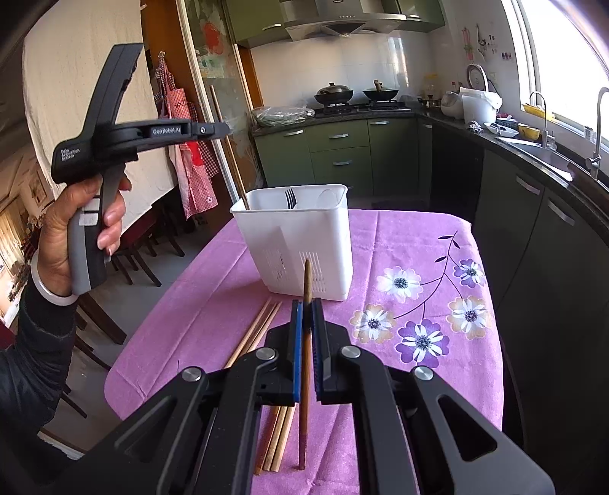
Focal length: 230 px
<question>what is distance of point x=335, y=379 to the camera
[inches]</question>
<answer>2.8</answer>
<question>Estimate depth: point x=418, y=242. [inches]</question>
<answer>15.8</answer>
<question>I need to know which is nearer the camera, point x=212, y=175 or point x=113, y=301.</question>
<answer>point x=212, y=175</answer>
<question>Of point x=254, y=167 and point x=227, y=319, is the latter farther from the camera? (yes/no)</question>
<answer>no</answer>
